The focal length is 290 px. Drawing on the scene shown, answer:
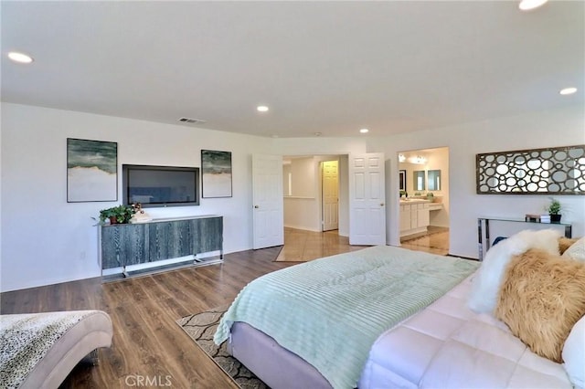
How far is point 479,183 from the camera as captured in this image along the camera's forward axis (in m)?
4.76

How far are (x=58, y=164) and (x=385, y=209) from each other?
5620 millimetres

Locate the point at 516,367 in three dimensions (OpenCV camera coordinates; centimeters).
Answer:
(80, 62, 103)

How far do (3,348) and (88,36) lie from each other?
2016 mm

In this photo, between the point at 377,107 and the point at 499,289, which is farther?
the point at 377,107

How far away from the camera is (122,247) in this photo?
3973 mm

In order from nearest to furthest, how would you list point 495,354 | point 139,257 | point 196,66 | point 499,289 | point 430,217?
point 495,354 → point 499,289 → point 196,66 → point 139,257 → point 430,217

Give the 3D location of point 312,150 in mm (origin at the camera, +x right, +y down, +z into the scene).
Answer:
(422, -953, 6168)

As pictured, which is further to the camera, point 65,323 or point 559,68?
point 559,68

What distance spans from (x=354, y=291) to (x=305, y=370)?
1.67 ft

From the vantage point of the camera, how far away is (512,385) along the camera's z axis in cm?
95

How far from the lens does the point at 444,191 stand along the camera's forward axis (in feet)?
28.0

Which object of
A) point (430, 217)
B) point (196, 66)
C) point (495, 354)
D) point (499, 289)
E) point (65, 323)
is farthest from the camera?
point (430, 217)

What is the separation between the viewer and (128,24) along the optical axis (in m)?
1.90

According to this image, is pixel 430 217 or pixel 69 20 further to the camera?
pixel 430 217

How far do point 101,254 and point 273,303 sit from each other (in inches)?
127

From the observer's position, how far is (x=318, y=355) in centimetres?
142

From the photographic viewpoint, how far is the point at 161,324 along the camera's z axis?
8.76 ft

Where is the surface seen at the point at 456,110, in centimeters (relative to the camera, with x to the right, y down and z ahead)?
(234, -119, 409)

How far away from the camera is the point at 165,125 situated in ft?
15.7

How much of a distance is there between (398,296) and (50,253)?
4.45 metres

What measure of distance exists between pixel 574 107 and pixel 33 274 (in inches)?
298

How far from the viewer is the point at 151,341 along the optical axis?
2373mm
